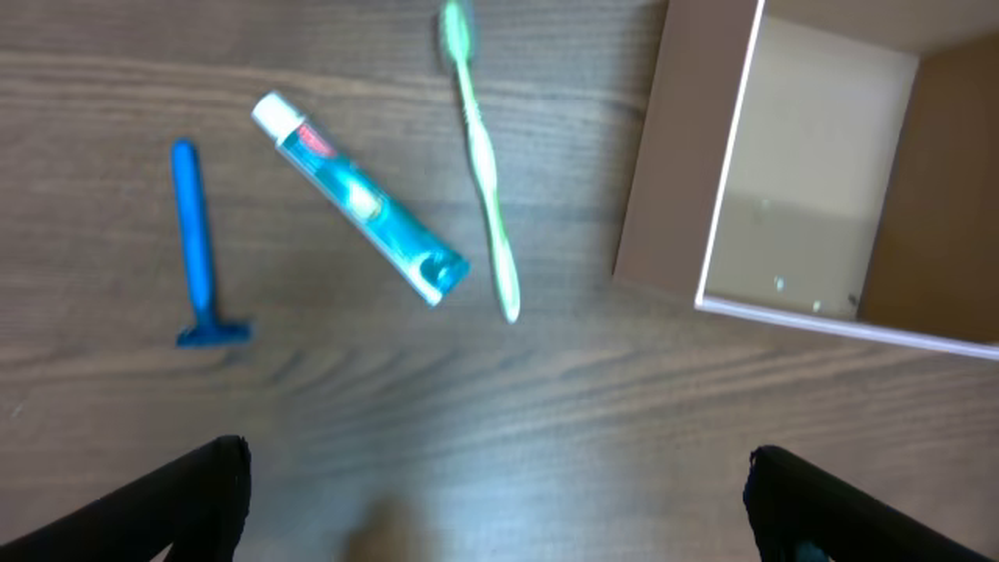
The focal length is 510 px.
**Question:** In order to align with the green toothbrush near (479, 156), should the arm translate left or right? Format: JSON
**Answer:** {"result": "left"}

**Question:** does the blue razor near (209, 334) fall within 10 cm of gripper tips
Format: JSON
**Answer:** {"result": false}

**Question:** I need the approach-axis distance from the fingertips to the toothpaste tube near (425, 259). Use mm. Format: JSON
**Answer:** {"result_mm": 203}

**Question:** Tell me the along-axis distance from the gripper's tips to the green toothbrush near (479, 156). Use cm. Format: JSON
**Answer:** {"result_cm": 22.9}

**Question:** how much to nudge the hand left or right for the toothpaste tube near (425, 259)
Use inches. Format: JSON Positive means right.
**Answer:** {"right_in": -1.7}

